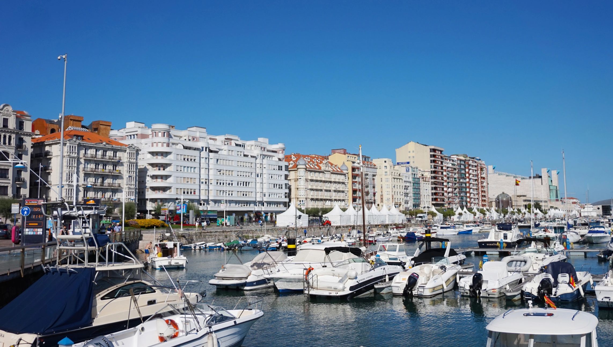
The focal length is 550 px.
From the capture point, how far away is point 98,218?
3728 centimetres

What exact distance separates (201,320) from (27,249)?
43.7 ft

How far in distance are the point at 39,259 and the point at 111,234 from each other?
21156mm

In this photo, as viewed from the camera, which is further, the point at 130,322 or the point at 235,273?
the point at 235,273

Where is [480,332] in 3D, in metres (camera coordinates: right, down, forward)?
(7.43, 6.79, 23.38)

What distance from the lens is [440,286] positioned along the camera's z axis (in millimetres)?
31984

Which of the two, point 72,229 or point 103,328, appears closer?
point 103,328

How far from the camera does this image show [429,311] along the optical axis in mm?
27656

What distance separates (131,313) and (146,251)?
42534mm

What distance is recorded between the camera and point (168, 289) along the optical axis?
904 inches

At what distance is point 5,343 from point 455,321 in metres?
18.4

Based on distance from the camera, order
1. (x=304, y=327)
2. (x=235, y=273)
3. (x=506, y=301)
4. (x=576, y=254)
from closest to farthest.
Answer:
1. (x=304, y=327)
2. (x=506, y=301)
3. (x=235, y=273)
4. (x=576, y=254)

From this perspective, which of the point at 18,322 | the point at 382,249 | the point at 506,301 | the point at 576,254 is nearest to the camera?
the point at 18,322

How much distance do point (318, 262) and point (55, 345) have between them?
20.6 meters

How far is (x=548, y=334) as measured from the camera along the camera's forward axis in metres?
13.8

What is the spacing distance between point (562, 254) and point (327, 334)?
35475 millimetres

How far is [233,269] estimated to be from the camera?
35844mm

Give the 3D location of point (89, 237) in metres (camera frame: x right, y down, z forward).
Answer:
(-8.30, 2.44, 20.91)

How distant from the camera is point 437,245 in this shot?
7056 centimetres

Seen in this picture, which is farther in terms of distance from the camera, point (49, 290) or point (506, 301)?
point (506, 301)

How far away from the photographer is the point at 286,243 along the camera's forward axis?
76.2 m

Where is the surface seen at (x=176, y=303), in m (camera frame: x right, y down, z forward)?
(-4.46, 4.49, 18.86)

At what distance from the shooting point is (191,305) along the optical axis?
17672 mm
